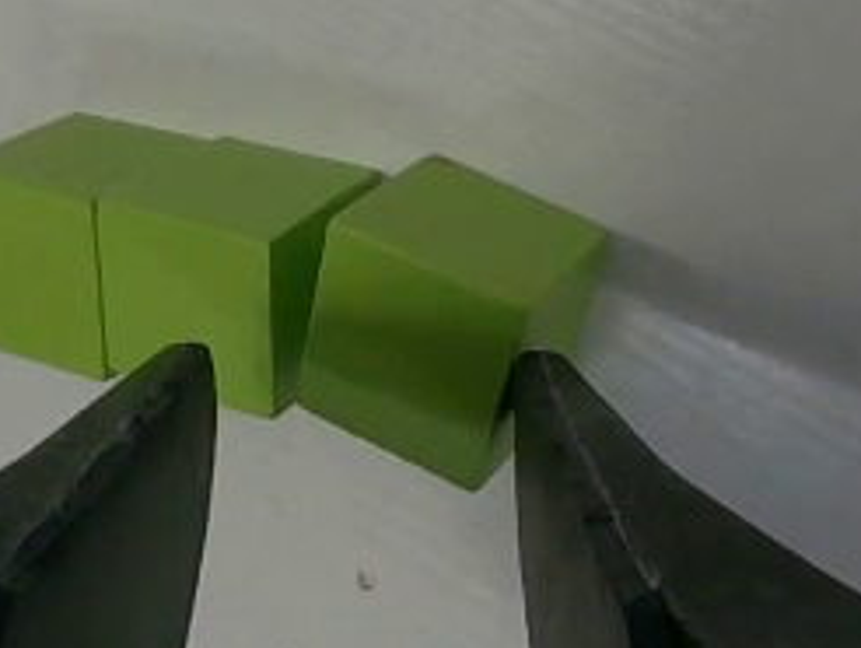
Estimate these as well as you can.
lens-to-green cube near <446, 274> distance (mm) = 145
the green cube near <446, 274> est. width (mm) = 24
